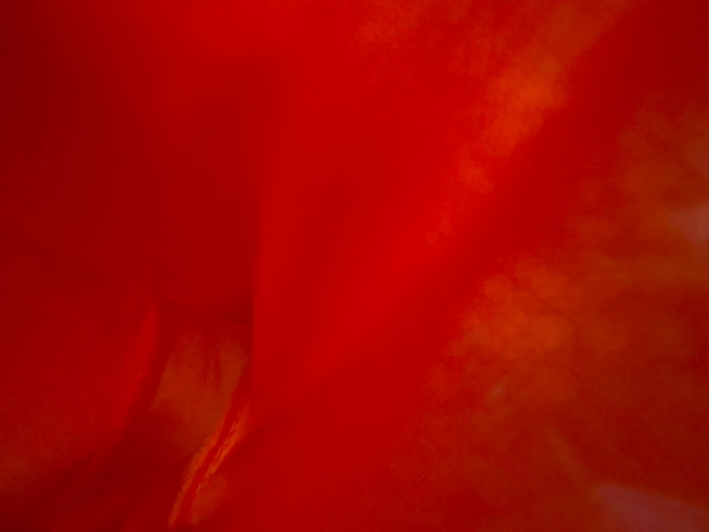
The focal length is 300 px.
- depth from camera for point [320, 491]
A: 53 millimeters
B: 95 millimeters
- B
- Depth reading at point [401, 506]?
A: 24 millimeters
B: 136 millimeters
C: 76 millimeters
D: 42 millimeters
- C
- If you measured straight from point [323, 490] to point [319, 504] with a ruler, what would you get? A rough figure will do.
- 5 millimeters
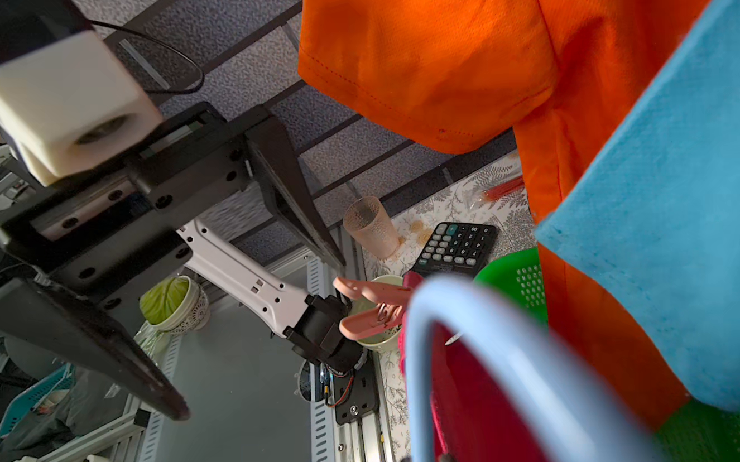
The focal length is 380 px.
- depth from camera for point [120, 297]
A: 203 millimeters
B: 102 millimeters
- A
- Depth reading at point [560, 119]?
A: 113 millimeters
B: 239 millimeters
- B
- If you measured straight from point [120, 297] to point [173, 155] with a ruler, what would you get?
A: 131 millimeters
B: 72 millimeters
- B
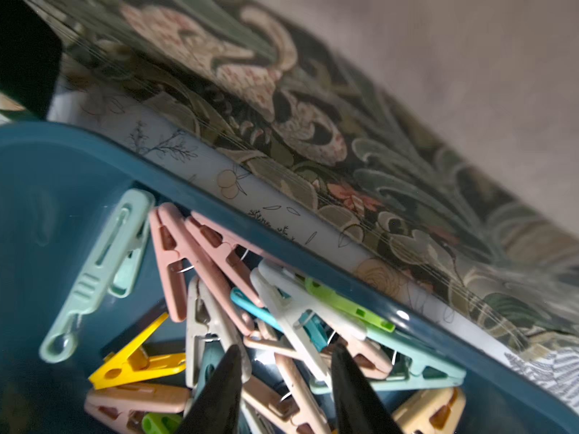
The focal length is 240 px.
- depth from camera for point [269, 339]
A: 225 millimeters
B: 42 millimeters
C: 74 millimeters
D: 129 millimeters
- D
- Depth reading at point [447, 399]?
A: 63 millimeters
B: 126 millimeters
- B
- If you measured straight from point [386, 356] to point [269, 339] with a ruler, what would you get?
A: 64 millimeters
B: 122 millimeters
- A
